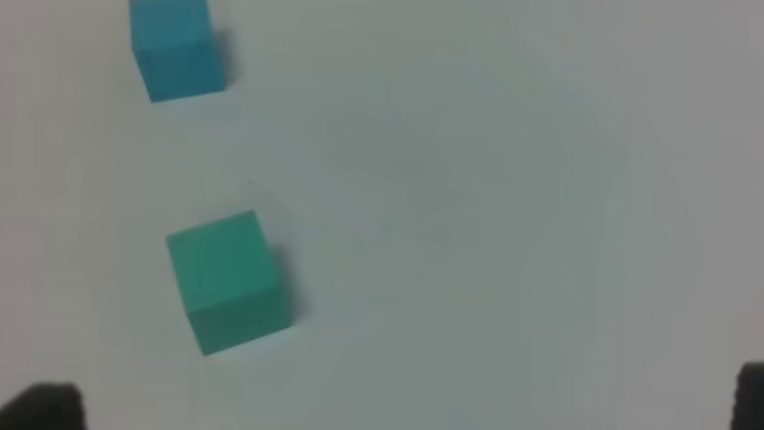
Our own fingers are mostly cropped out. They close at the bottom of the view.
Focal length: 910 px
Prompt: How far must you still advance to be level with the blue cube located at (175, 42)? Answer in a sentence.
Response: The remaining forward travel before the fingers are even with the blue cube located at (175, 42) is 33 centimeters.

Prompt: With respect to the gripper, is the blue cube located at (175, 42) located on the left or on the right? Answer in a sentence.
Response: To grasp the blue cube located at (175, 42), the jaws have to slide left.

